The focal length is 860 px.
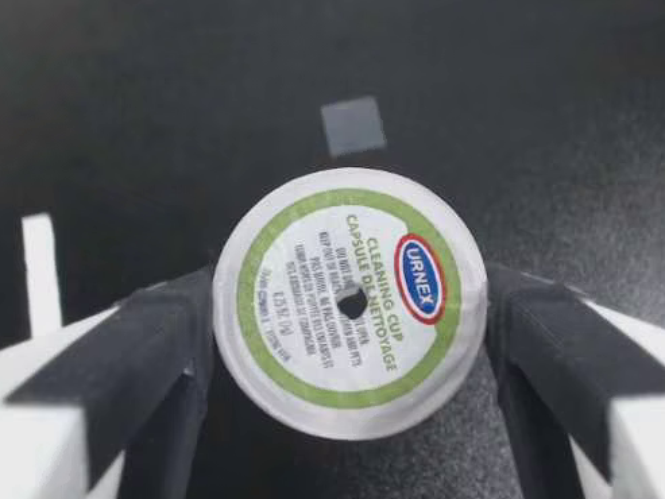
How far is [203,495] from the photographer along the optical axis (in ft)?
0.785

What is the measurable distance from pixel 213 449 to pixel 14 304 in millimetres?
74

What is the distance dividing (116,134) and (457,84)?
10.8 cm

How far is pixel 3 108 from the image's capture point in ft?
0.898

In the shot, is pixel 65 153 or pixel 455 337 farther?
pixel 65 153

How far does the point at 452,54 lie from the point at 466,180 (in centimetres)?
4.3

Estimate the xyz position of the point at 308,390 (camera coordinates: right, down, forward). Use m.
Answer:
(-0.003, 0.020, 0.120)

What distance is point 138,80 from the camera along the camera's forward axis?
0.904ft

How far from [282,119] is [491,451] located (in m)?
0.119

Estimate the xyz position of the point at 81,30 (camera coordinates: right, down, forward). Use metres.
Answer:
(-0.081, -0.071, 0.281)

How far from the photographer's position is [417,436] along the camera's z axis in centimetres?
24.2

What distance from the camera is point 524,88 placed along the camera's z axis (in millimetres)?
272

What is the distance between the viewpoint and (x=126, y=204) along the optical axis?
26.4cm

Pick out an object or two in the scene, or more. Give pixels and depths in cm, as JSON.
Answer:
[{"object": "capsule", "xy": [351, 305], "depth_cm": 12.3}]

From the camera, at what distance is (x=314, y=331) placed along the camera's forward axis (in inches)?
4.81

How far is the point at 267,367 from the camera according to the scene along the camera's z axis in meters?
0.121

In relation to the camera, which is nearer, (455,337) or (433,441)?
(455,337)
